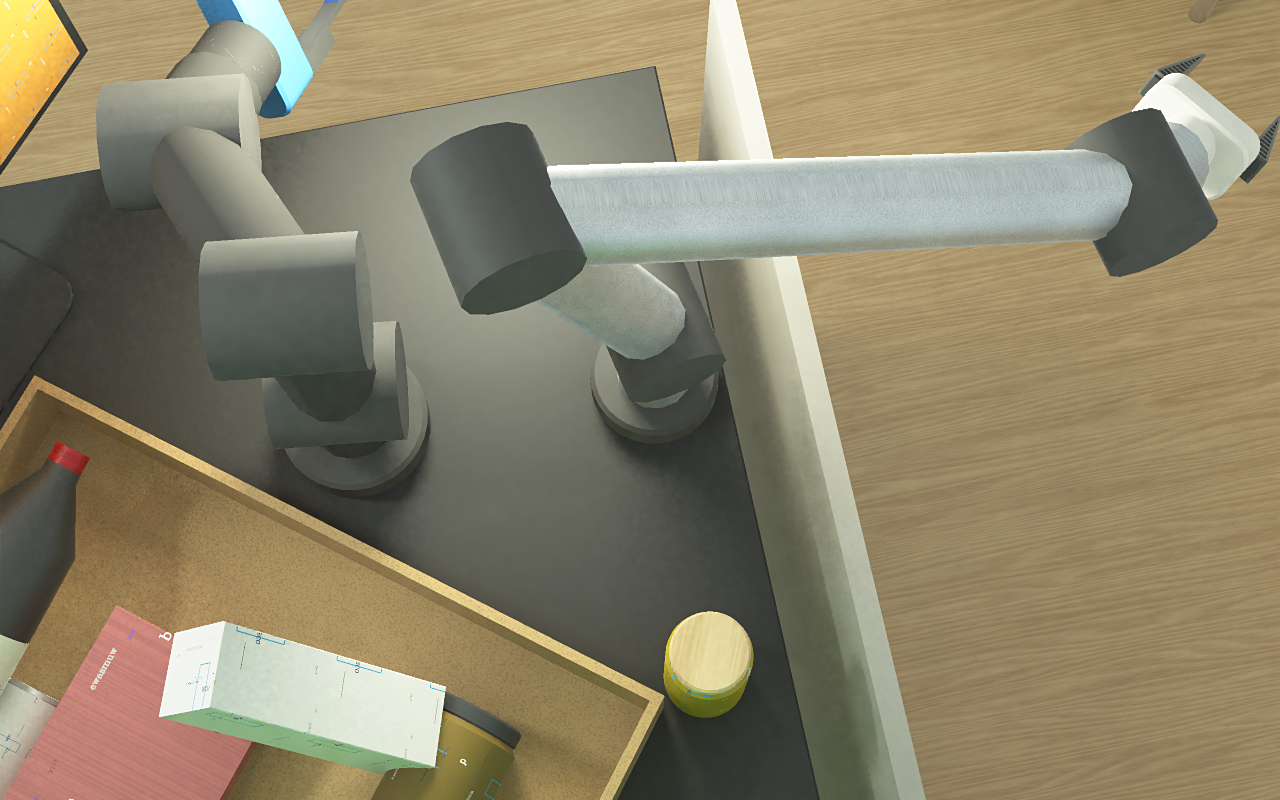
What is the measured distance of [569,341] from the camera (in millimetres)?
1831

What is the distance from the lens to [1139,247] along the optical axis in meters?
1.462

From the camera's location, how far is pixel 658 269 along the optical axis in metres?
1.641

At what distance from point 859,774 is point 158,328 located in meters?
0.743

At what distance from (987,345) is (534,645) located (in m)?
1.263

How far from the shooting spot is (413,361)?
71.89 inches

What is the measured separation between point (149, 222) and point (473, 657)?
50.0 centimetres

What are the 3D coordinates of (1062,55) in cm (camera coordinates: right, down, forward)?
(60.1, -49.0, 291.9)

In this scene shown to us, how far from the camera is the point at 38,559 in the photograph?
164.3 cm

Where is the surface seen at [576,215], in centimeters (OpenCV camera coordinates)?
(-4.0, -11.7, 130.1)

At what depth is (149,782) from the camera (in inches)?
65.13

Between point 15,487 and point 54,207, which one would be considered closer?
point 15,487

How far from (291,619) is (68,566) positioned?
0.639ft

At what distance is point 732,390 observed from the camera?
2284 millimetres

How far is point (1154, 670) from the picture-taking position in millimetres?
2677

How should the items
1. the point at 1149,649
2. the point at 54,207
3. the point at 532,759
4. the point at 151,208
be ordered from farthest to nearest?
1. the point at 1149,649
2. the point at 54,207
3. the point at 532,759
4. the point at 151,208
